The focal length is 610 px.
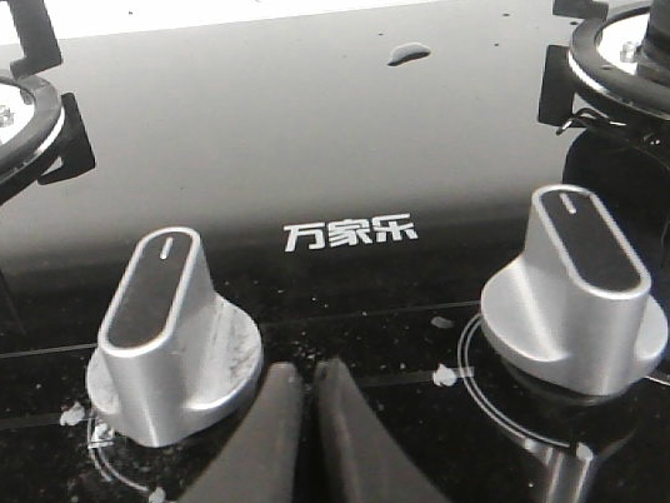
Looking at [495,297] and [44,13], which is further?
[44,13]

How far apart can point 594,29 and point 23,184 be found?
305mm

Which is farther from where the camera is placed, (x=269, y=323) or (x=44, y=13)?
(x=44, y=13)

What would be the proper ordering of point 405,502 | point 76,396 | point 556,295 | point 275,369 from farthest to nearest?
point 76,396
point 556,295
point 275,369
point 405,502

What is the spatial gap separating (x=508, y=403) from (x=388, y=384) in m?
0.031

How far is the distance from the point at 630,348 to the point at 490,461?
4.1 centimetres

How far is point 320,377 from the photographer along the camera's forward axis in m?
0.099

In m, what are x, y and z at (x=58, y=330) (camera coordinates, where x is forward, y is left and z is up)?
(0.195, 0.088, -0.025)

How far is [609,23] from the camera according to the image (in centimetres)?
34.9

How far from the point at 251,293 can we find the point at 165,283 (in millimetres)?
59

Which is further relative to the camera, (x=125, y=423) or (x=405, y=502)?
(x=125, y=423)

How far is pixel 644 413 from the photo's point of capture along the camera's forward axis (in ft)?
0.517

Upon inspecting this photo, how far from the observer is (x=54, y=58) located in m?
0.364

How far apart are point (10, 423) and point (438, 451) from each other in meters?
0.113

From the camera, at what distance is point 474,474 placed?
145mm

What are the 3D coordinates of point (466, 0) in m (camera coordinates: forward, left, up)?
(0.462, -0.098, 0.187)

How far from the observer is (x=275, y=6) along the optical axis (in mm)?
497

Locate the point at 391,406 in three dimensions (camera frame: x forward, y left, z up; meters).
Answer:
(0.163, -0.015, -0.040)

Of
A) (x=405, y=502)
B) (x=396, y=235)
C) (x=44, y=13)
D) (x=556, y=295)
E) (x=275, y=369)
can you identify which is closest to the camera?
(x=405, y=502)

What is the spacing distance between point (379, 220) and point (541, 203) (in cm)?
7.9

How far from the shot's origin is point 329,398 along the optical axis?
0.297 ft

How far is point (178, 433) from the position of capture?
147 millimetres

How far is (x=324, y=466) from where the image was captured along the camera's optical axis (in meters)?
0.082
